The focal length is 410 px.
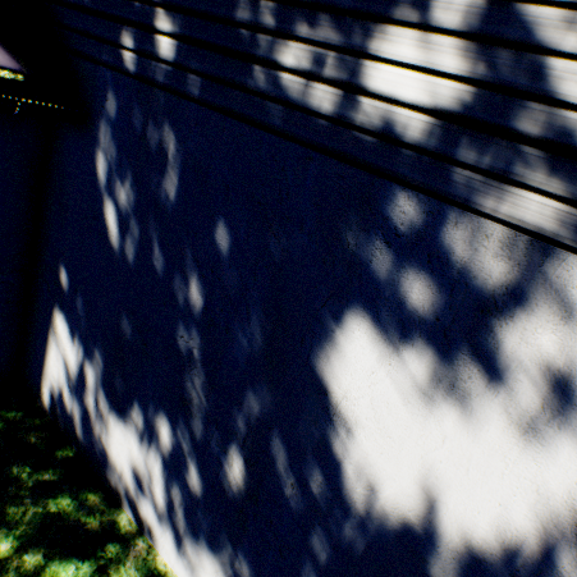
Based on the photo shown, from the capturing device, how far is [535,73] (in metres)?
1.57

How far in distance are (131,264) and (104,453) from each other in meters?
1.87

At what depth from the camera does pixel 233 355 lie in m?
2.77

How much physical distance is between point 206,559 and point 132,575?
0.66 metres

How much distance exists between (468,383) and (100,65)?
133 inches

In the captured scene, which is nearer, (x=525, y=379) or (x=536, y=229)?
(x=536, y=229)

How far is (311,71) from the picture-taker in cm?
210

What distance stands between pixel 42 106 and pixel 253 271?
6.84ft

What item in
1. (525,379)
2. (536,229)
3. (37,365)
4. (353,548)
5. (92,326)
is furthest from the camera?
(37,365)

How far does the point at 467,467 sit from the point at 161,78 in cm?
297

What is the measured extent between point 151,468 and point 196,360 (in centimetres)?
119

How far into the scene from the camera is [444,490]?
211 cm

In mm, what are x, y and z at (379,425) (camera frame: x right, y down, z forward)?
(483, 718, 2249)

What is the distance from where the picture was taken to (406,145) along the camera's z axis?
1.90 metres

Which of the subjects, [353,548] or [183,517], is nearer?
[353,548]

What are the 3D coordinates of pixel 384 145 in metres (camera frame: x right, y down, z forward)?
(0.47, -0.71, 1.96)

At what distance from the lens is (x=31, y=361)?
4473mm

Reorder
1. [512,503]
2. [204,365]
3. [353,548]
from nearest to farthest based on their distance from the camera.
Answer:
[512,503] → [353,548] → [204,365]

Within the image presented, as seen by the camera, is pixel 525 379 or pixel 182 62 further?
pixel 182 62

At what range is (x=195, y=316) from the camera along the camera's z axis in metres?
2.92

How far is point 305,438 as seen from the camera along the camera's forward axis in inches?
100

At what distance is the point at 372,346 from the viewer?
86.1 inches

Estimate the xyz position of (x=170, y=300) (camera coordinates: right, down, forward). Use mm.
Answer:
(-870, 72, 3041)
